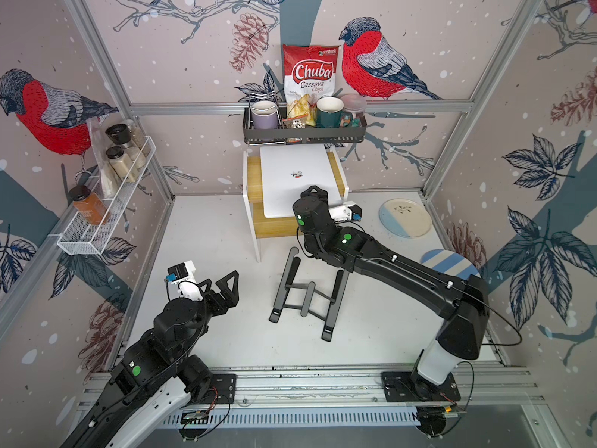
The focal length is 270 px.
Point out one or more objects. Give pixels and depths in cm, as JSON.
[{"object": "white wire spice rack", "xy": [96, 223], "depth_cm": 66.5}, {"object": "beige spice jar", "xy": [121, 162], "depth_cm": 77.2}, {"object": "dark green mug", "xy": [329, 111], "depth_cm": 81.2}, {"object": "red Chuba chips bag", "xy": [312, 70], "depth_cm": 79.7}, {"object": "pink glass cup", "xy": [355, 104], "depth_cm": 86.1}, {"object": "black lid spice jar", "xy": [120, 134], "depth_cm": 79.1}]
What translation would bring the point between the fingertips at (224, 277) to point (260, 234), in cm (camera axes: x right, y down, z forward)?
7.3, -9.5, 20.4
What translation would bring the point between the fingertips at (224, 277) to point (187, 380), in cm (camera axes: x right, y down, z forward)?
-7.5, 22.9, -5.2
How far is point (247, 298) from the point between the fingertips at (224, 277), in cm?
25.6
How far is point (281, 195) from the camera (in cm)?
75.1
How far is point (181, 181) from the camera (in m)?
1.230
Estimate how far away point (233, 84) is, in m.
0.920
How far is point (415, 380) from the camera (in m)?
0.671
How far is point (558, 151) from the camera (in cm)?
67.4
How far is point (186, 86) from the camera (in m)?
0.913
